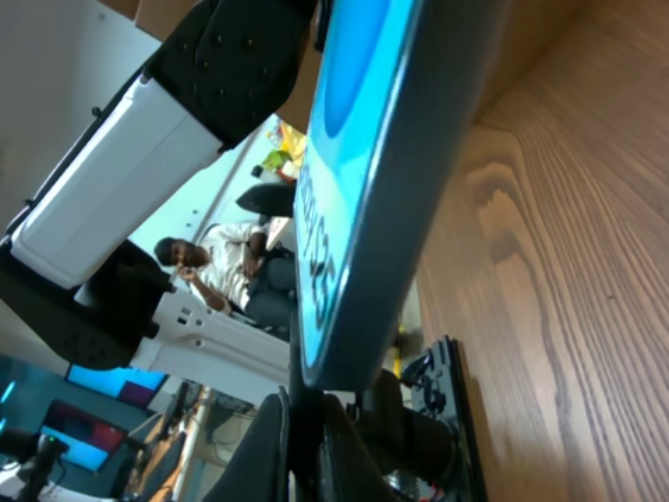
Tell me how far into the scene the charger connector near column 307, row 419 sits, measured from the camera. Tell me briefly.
That's 0.084 m.
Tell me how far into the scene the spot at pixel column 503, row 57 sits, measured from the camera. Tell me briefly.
That's 0.748 m.
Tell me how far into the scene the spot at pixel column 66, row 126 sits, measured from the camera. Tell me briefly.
That's 2.814 m.
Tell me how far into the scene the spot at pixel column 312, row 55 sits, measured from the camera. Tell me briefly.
That's 0.748 m.
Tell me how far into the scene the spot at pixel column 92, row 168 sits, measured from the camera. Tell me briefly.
That's 0.255 m.
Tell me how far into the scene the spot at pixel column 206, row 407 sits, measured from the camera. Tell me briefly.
That's 1.536 m.
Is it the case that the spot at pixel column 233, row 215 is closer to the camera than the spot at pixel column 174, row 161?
No
